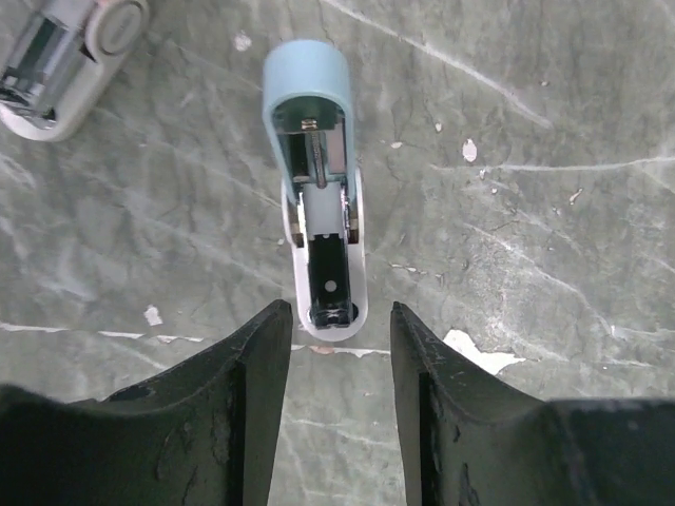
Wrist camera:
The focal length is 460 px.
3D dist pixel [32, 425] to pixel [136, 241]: 15.4 centimeters
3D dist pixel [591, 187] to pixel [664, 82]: 4.8 centimeters
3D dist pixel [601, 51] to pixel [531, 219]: 6.9 centimeters
